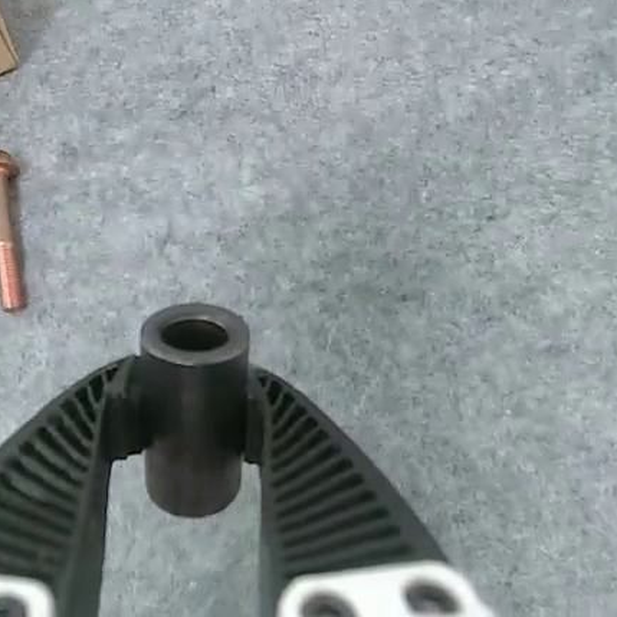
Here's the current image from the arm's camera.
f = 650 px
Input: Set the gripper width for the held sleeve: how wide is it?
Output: 2.0cm
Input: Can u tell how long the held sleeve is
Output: 4.3cm
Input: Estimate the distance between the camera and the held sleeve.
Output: 12.5cm
